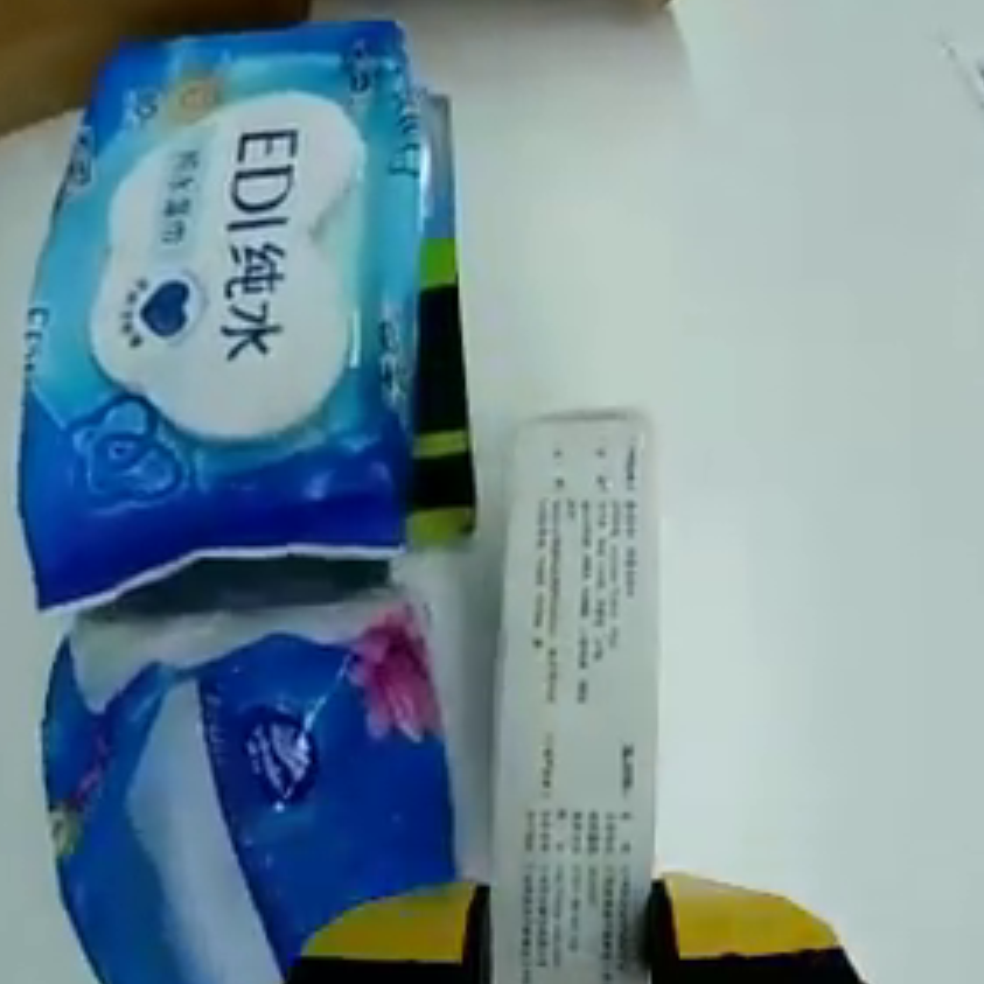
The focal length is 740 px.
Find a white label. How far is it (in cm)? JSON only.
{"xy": [579, 663], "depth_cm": 12.9}
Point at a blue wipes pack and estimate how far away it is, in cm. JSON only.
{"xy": [222, 337], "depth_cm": 16.3}
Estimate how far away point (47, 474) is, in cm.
14.8
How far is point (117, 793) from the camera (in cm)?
12.7
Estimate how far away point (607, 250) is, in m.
0.214
